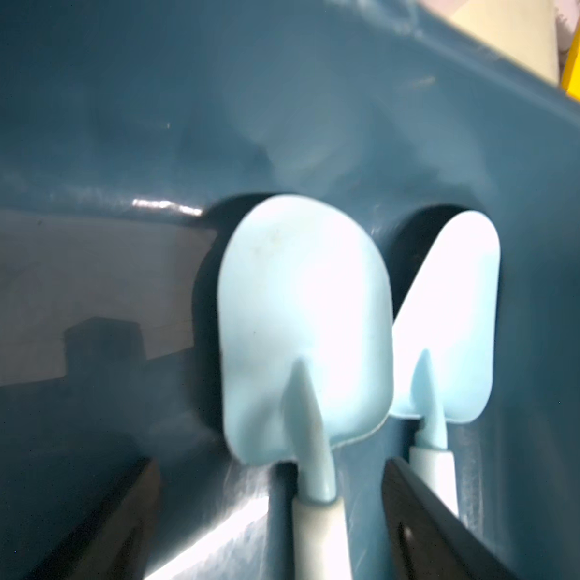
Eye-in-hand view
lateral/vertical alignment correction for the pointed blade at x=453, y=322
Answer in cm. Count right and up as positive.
(8.7, 0.6)

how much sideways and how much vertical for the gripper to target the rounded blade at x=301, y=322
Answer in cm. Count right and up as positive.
(1.2, 2.3)

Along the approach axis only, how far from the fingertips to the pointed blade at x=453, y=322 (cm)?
6.7

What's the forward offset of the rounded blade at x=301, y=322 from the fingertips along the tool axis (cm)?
4.0

